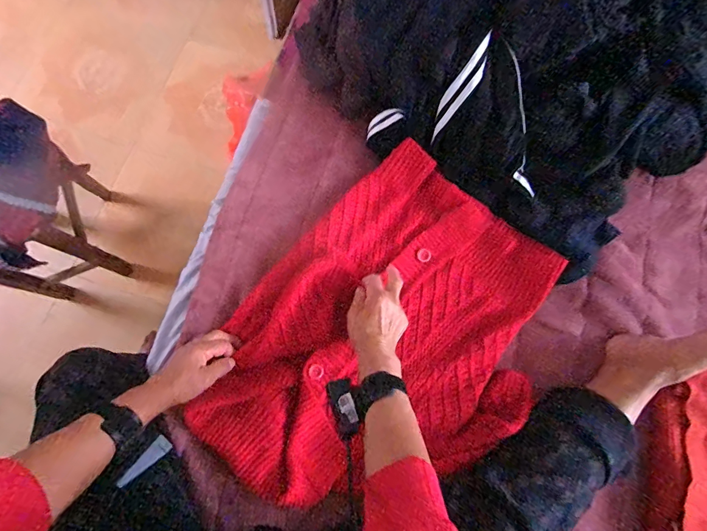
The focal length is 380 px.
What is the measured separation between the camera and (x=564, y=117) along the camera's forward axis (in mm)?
619

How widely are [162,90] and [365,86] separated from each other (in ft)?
4.099

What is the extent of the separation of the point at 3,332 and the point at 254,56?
1370mm

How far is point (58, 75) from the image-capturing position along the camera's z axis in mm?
1489

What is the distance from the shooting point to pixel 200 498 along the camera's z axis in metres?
0.541

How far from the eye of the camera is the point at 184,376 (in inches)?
20.21

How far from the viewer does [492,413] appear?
585 mm

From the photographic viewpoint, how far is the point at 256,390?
0.581 meters

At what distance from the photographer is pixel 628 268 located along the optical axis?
0.664 m

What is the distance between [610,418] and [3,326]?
5.187 feet

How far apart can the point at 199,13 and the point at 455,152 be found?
1.684 m

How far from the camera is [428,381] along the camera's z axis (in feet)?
2.008

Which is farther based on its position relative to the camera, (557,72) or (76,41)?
(76,41)

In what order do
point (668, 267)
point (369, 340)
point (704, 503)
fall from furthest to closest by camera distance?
1. point (668, 267)
2. point (704, 503)
3. point (369, 340)

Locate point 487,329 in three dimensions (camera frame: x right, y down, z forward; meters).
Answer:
(0.219, 0.105, 0.631)

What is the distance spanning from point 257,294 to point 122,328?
0.855 meters

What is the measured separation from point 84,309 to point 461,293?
1.178 metres

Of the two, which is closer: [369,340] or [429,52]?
[369,340]

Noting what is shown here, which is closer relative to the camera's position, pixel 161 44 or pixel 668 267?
pixel 668 267

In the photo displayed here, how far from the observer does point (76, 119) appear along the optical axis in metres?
1.445

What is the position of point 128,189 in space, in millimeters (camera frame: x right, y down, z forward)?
(-804, -271, 1377)

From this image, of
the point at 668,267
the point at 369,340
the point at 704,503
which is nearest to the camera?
the point at 369,340

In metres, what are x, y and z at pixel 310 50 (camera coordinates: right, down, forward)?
(-0.082, -0.411, 0.735)
